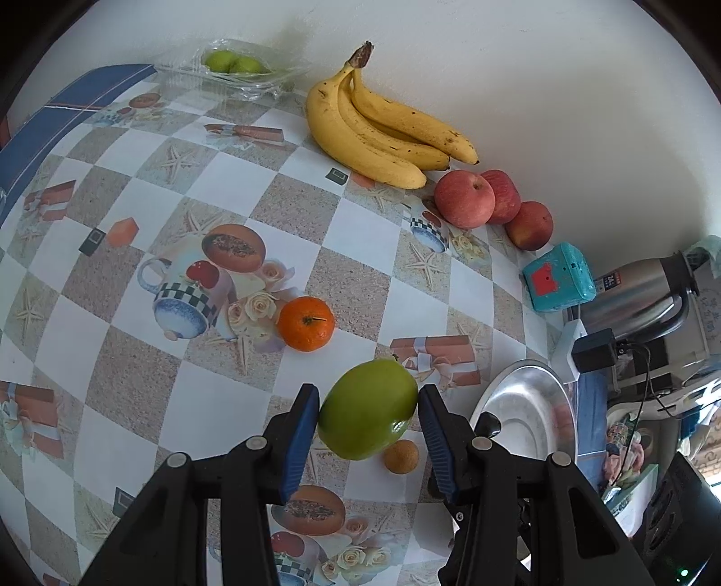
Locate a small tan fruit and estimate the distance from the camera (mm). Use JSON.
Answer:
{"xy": [401, 456], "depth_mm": 176}

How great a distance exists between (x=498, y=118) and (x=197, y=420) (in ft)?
1.544

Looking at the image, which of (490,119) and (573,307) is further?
(573,307)

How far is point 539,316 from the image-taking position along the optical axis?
33.8 centimetres

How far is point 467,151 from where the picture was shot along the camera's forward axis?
0.279 metres

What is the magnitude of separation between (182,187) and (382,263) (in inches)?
7.59

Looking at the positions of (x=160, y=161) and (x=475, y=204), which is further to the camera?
(x=475, y=204)

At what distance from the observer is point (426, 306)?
24.5 cm

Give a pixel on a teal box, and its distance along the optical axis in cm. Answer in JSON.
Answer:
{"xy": [559, 277], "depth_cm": 29.0}

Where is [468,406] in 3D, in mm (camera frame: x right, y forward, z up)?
(96, 234, -82)

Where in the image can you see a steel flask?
(649, 293)

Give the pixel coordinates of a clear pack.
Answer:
(232, 63)

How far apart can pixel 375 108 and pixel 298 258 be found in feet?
0.658

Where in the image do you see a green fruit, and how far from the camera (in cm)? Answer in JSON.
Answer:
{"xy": [367, 408], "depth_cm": 10.6}

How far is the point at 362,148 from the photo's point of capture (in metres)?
0.243

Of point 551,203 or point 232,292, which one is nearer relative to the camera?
point 232,292

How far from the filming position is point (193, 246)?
175 millimetres

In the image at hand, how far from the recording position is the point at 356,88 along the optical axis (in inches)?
9.07

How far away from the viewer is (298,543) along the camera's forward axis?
0.139 meters

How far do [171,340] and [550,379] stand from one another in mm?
362

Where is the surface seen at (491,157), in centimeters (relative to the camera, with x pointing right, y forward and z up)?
(19.1, 33.8, 24.1)

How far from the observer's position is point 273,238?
20.4cm
